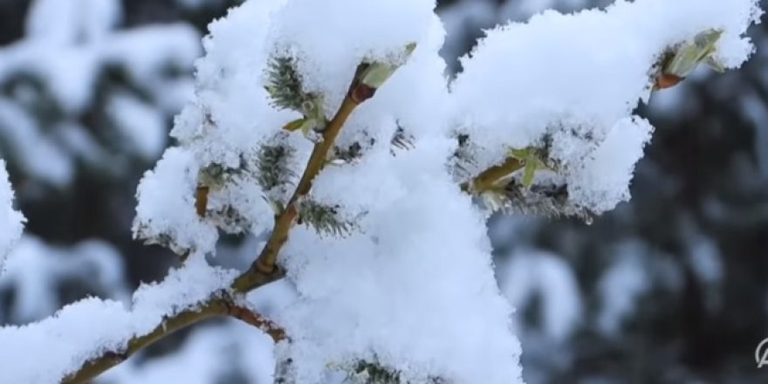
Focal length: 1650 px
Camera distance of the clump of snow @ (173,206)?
Approximately 0.55 metres.

